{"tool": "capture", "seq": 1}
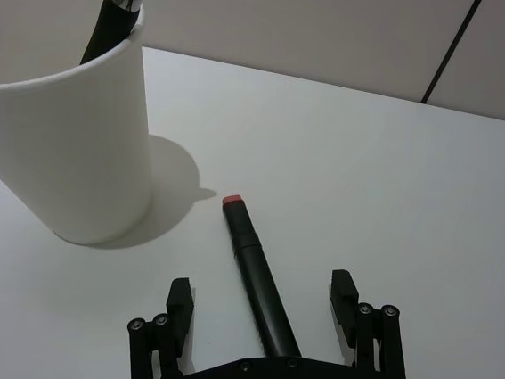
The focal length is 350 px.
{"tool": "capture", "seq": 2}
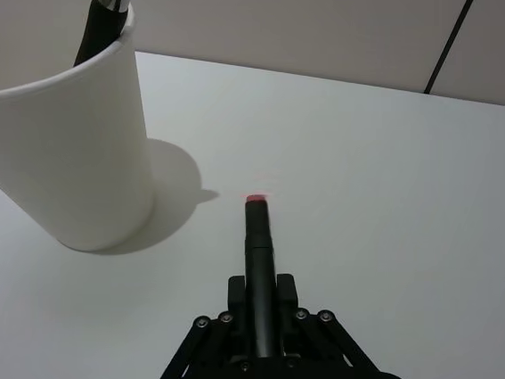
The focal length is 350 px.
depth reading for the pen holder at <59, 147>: 12.8 cm.
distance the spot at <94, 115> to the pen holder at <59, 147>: 1.8 cm.
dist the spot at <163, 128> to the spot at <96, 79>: 14.2 cm.
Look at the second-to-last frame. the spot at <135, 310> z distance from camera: 18.0 cm.
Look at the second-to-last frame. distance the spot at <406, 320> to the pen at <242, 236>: 9.9 cm.
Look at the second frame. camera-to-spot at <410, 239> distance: 21.1 cm.
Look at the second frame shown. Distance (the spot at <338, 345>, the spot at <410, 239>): 10.8 cm.
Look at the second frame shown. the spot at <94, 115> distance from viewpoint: 12.8 cm.
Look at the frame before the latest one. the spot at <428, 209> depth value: 23.2 cm.
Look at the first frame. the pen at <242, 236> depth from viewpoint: 19.4 cm.
